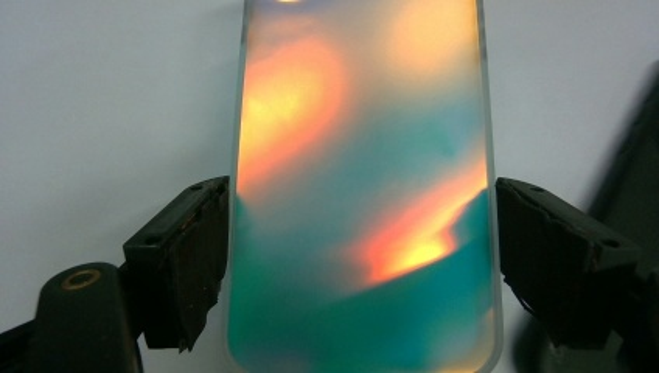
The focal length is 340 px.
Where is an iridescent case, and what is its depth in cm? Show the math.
Pixel: (364, 291)
Edge pixels: (233, 186), (488, 186)
Apparent span = 488 - 233 = 255 px
Physical span ~ 6.3 cm
Distance = focal length * physical span / apparent span = 340 * 6.3 / 255 = 8.4 cm
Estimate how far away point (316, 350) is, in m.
0.078
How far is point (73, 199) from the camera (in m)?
0.132
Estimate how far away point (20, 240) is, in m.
0.127
